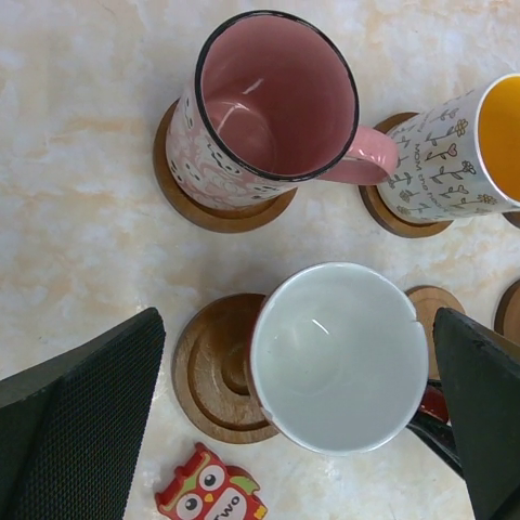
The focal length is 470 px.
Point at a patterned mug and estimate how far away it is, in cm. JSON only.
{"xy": [495, 148], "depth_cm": 34.3}
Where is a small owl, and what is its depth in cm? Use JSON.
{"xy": [208, 493], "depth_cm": 31.9}
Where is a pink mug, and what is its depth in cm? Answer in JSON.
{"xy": [265, 134], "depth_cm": 34.4}
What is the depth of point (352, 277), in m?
0.29
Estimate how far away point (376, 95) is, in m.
0.41
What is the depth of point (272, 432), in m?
0.35
